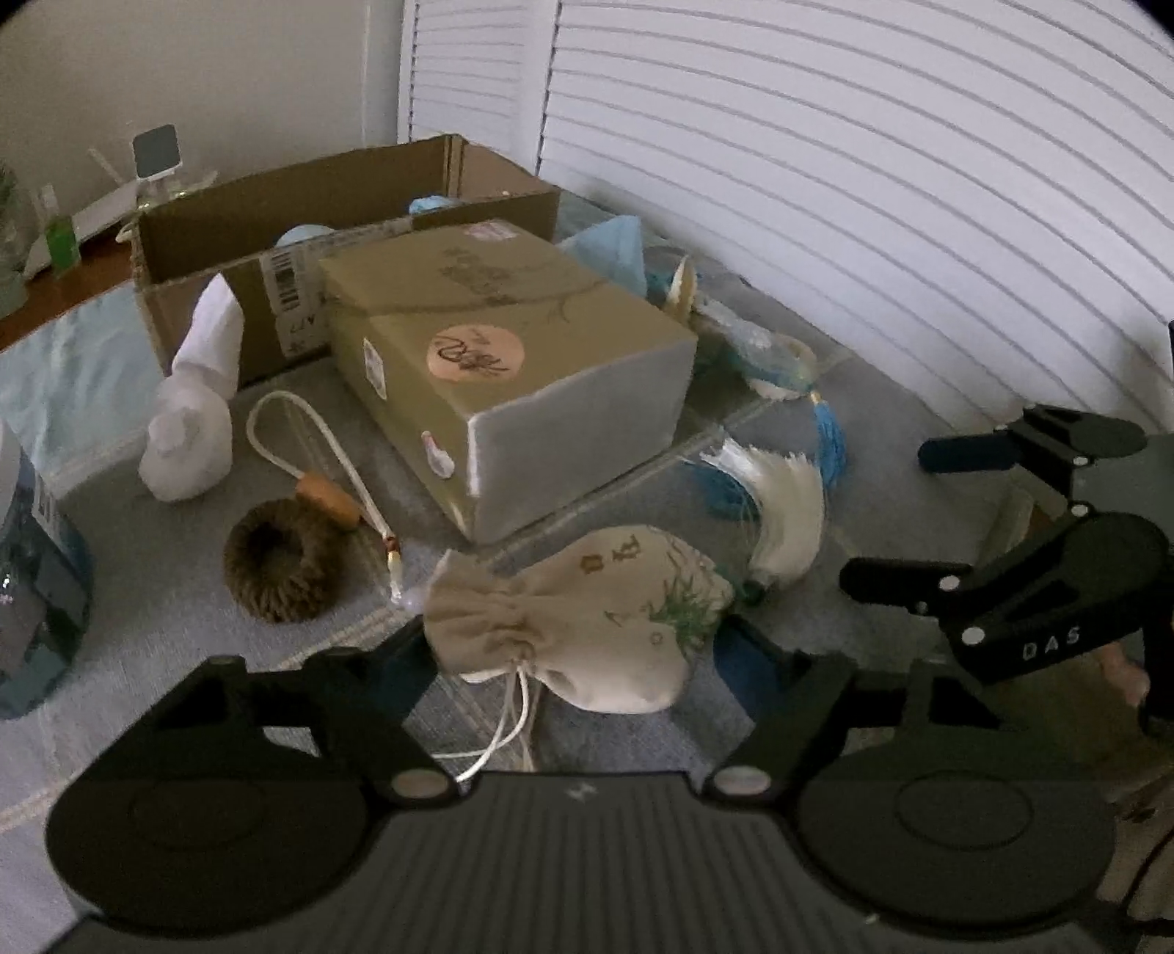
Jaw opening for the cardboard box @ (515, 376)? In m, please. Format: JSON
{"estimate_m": 0.106}

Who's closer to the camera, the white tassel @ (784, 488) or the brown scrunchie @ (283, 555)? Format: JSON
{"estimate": "brown scrunchie"}

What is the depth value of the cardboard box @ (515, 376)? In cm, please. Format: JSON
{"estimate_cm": 15.4}

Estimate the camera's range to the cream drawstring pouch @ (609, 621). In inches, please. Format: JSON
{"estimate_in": 5.0}

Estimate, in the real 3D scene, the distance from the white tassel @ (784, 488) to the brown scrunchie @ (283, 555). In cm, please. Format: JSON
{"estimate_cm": 18.3}

